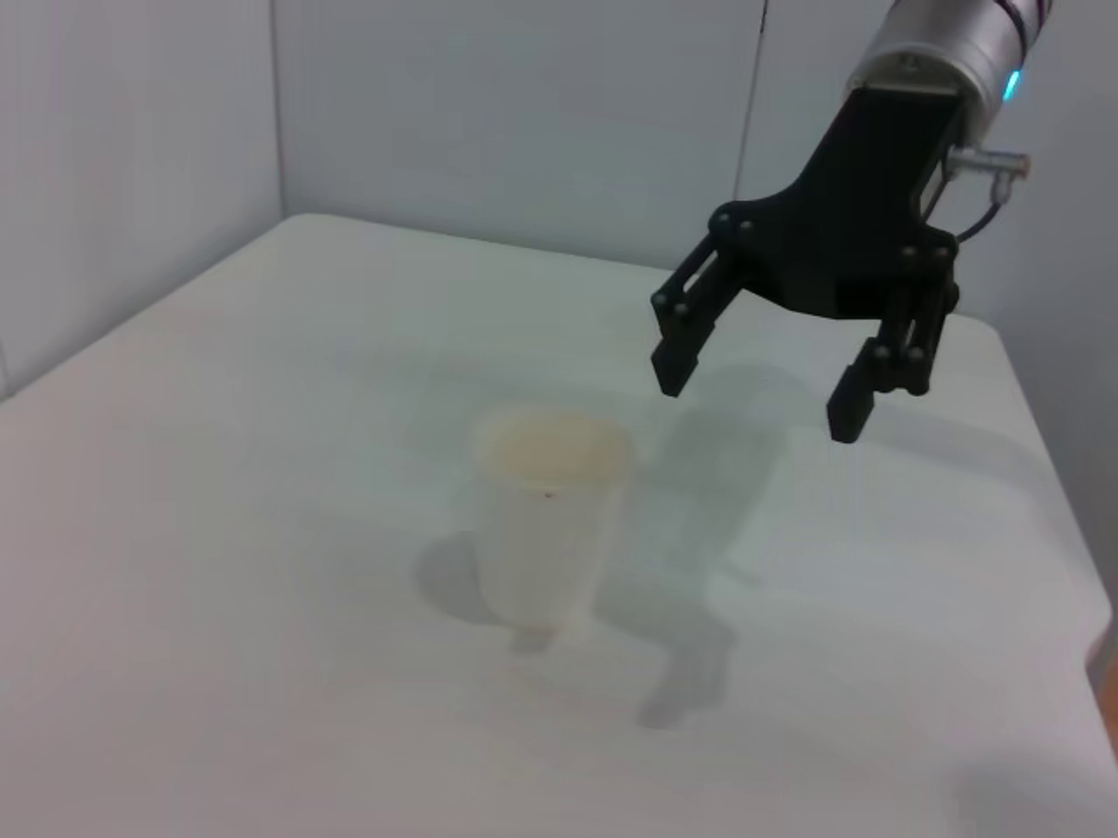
<question>Longest visible extent of the paper cup? Answer in mm.</question>
<answer>98 mm</answer>
<question>What depth would a depth sensor at the camera report for the paper cup? Answer in mm.</question>
<answer>427 mm</answer>
<question>Determine whether the paper cup is narrower than 100 mm.</question>
<answer>yes</answer>
